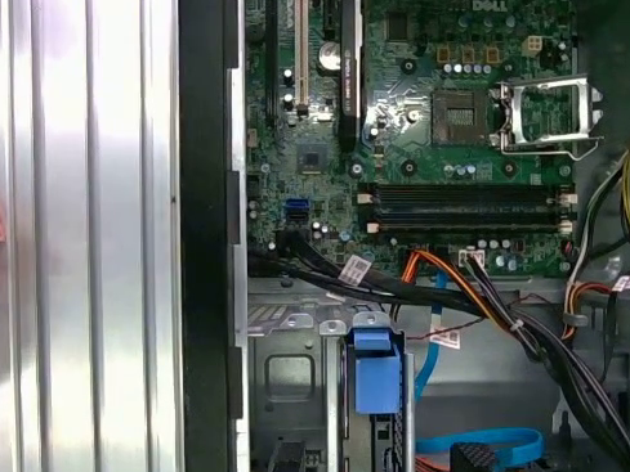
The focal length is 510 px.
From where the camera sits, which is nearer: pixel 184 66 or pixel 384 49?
pixel 184 66

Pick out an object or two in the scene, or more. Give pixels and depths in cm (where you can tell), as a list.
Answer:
- loose blue wire (500, 446)
- disk (375, 378): 23.2 cm

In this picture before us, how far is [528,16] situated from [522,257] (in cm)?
18.1

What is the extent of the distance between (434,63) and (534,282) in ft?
0.592

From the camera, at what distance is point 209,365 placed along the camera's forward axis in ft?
0.708

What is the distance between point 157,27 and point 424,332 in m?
0.301

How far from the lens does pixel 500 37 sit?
37.7cm

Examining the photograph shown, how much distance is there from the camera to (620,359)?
309 mm

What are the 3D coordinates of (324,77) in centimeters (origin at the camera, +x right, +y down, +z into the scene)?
(0.7, -11.4, 37.6)

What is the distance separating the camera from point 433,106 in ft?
1.234

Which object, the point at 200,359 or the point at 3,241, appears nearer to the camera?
the point at 200,359

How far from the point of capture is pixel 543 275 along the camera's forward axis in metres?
0.378

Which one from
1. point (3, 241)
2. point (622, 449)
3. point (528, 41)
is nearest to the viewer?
point (622, 449)

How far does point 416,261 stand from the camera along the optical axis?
0.340 metres

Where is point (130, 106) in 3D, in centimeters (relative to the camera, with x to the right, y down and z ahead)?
(-13.9, -9.8, 40.1)

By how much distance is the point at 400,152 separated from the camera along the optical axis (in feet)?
1.237

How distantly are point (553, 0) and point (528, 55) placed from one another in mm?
46

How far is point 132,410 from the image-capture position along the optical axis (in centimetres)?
39.0
